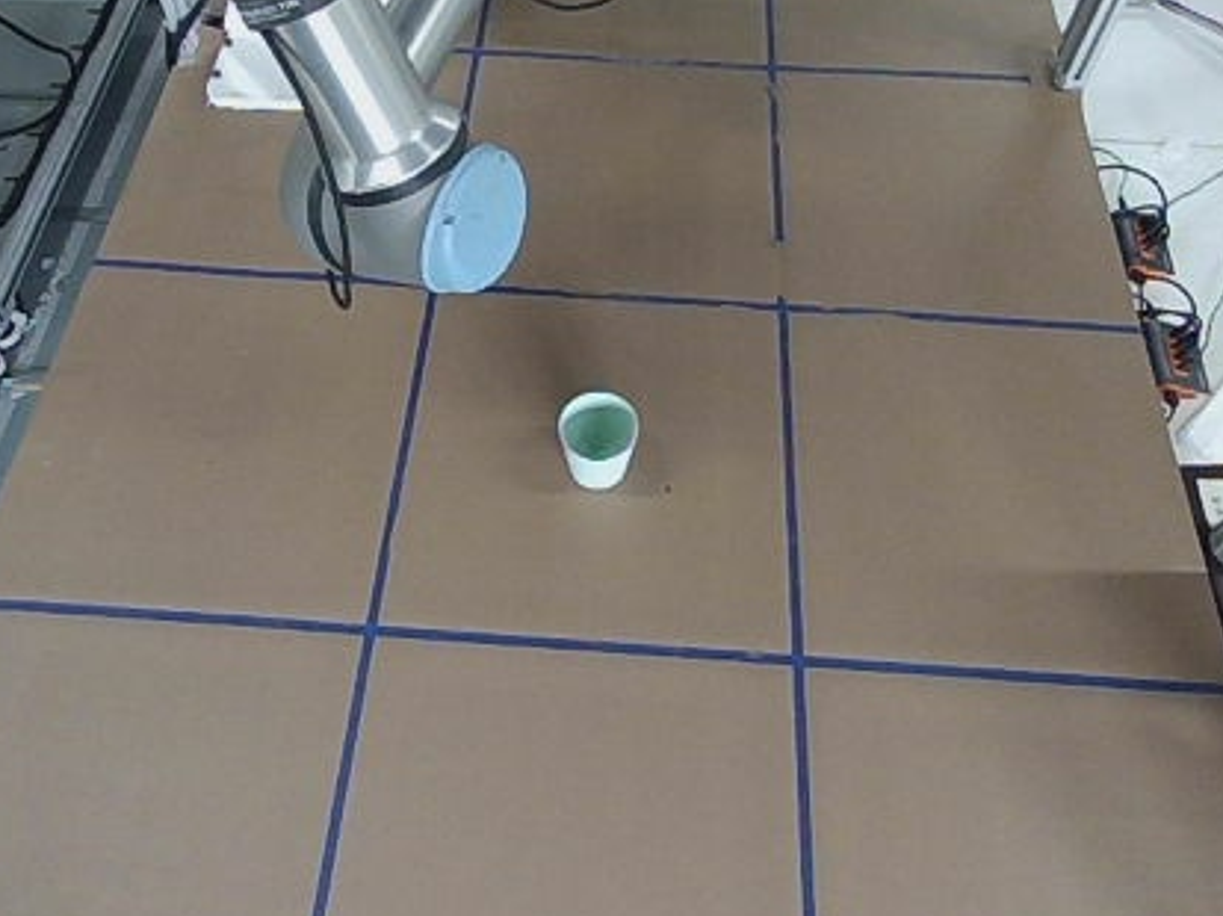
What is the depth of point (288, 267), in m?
1.262
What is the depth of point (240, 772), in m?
0.952
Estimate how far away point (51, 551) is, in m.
1.064
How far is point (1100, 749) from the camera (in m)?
0.959
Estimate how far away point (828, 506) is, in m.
1.094
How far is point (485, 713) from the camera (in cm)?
97.8
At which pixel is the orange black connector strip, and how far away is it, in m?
(1177, 344), 1.285 m
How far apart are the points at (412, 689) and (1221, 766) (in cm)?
71.6
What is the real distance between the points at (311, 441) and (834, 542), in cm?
54.2
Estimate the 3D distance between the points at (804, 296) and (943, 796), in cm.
53.7
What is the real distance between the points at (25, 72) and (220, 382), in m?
1.708
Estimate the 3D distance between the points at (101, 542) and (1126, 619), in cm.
98.9
